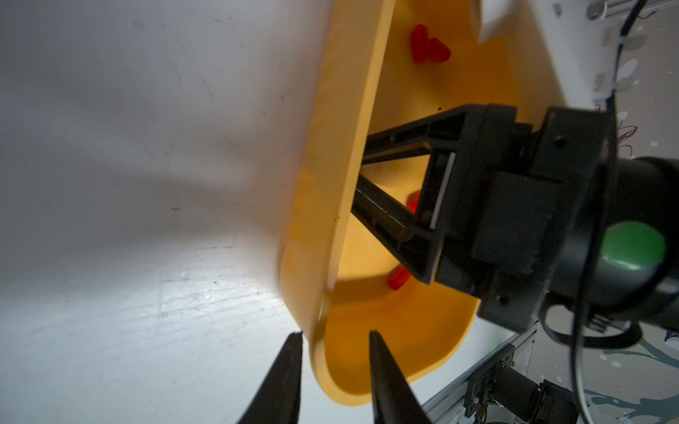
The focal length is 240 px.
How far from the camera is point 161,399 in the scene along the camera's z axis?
0.125m

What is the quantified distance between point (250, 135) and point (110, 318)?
0.335ft

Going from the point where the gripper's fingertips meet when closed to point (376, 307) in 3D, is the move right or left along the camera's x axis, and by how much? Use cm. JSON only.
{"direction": "right", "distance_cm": 3.4}

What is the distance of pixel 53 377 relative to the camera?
3.90 inches

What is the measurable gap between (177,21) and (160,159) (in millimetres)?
56

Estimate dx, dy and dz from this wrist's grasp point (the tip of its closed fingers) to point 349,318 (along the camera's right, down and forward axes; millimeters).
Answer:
(10, 28, 84)

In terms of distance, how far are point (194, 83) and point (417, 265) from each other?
129 mm

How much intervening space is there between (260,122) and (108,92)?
2.38 inches

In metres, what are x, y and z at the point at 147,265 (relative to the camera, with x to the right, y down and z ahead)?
(-0.088, 0.026, 0.111)

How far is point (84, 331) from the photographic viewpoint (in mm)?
102

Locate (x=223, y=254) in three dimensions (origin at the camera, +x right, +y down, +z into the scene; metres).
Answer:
(-0.062, 0.024, 0.131)

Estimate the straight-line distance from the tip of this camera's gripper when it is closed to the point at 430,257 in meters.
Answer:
0.053

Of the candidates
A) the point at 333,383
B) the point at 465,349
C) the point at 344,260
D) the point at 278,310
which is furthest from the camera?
the point at 465,349

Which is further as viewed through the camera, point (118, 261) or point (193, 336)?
point (193, 336)

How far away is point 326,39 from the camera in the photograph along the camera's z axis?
0.466 ft

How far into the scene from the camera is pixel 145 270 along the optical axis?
0.365 ft

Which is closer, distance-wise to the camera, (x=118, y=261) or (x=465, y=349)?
(x=118, y=261)

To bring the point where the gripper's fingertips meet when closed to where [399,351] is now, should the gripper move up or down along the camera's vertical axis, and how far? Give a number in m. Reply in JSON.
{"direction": "down", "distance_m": 0.046}

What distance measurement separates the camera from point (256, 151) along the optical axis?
0.131 meters

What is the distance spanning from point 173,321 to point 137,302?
0.019 m

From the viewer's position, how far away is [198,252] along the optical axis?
123mm

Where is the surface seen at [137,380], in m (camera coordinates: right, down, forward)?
(-0.098, 0.080, 0.117)

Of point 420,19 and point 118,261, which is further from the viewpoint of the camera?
point 420,19

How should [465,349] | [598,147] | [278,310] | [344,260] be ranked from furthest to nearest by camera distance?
[465,349] → [344,260] → [278,310] → [598,147]

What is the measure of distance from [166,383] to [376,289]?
147 mm

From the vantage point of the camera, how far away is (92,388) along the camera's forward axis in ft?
0.351

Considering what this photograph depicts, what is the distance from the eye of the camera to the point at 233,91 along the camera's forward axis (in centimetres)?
11.9
